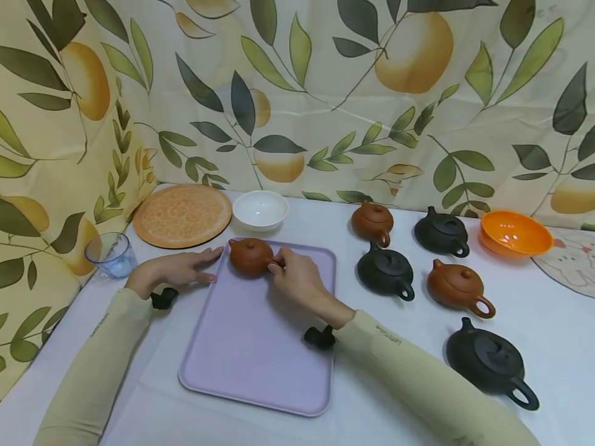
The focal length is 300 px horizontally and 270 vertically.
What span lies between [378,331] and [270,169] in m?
0.40

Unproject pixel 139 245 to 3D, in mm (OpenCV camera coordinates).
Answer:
(-317, 50, 560)

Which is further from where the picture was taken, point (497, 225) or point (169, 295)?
point (497, 225)

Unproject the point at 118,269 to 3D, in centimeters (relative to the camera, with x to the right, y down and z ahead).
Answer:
(-32.9, 9.5, 50.8)

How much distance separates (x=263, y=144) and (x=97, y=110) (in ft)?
0.96

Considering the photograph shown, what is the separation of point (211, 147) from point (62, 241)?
0.34m

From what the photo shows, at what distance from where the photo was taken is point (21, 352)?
36.4cm

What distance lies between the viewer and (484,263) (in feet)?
1.99

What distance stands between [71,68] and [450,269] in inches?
25.15

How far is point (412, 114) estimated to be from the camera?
0.52 m

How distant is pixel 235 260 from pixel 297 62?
14.49 inches

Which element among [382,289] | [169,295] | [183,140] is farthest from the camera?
[183,140]

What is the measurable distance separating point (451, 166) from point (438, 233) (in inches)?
5.51

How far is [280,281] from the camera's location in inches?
17.93

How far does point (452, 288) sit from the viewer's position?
51.0 cm

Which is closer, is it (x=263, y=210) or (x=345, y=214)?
(x=263, y=210)

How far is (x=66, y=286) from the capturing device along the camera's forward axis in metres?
0.44

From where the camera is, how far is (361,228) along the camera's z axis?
0.61m

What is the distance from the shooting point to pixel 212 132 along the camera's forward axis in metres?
0.57

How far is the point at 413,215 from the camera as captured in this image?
691mm

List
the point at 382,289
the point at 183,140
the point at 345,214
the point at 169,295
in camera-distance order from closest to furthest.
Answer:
the point at 169,295 < the point at 382,289 < the point at 183,140 < the point at 345,214

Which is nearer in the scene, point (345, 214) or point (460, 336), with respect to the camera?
point (460, 336)

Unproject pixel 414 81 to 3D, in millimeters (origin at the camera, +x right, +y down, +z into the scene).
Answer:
(178, -241, 486)
